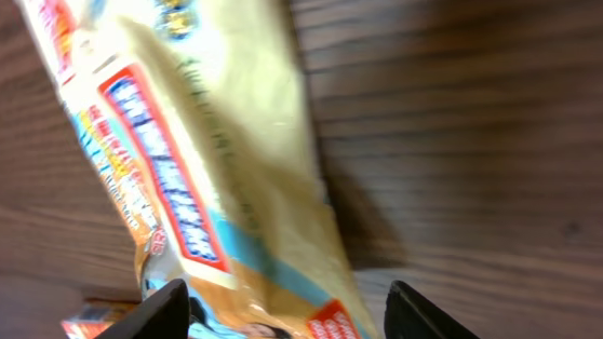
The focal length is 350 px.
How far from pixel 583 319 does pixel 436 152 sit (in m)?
0.106

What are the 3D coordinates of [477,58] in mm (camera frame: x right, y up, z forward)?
(62, 39, 126)

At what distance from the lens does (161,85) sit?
0.121 m

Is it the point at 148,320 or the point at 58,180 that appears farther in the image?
the point at 58,180

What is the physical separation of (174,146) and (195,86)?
2.3 centimetres

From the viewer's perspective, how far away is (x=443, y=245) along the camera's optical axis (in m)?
0.166

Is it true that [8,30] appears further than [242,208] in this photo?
Yes

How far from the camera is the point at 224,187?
129 millimetres

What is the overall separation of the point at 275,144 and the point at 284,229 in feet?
0.112

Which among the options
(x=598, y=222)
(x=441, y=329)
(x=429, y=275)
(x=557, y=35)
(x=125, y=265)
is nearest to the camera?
(x=441, y=329)

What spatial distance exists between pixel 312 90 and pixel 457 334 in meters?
0.107

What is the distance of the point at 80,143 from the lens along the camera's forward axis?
201 mm

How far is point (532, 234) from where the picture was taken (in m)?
0.151

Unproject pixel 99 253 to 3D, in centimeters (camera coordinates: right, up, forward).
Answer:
(-14.8, -6.1, 24.9)

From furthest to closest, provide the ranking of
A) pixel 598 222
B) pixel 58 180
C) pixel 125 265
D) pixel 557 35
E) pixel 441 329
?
pixel 125 265 → pixel 58 180 → pixel 598 222 → pixel 557 35 → pixel 441 329

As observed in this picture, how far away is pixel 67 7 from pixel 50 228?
0.191 meters

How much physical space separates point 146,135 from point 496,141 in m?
0.134

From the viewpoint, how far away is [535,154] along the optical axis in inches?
5.35

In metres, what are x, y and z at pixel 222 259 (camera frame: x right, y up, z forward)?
(-0.031, -0.035, 0.136)

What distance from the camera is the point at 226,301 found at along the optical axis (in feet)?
0.467

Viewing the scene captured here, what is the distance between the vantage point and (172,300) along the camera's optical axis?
0.267ft

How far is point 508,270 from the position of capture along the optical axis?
0.162 metres
